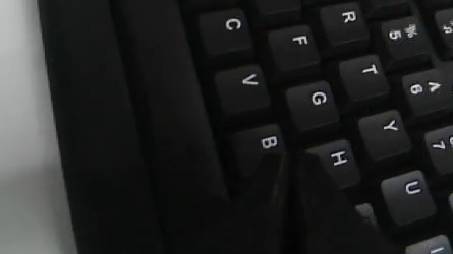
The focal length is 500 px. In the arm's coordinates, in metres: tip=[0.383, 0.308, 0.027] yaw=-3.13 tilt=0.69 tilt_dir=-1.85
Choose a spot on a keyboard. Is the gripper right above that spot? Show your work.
Keyboard: at (247, 8)
Spot straight below the gripper: (272, 218)
Gap right in the image ≈ -0.008 m
Gap up in the image ≈ 0.063 m
Image right, in the arm's axes = (cos(yaw), sin(yaw)) = (cos(-3.13), sin(-3.13)) = (-1.000, -0.012)
Image up, in the arm's axes = (-sin(yaw), cos(yaw)) = (0.012, -1.000)
Move = gap right * image right + gap up * image up = -0.008 * (-1.000, -0.012) + 0.063 * (0.012, -1.000) = (0.009, -0.063) m
Target = tip + move = (0.383, 0.308) + (0.009, -0.063) = (0.392, 0.245) m
Length of the move = sqrt(0.009^2 + (-0.063)^2) = 0.064 m
Lined up (within 0.02 m)? 0.064 >= 0.02, so no
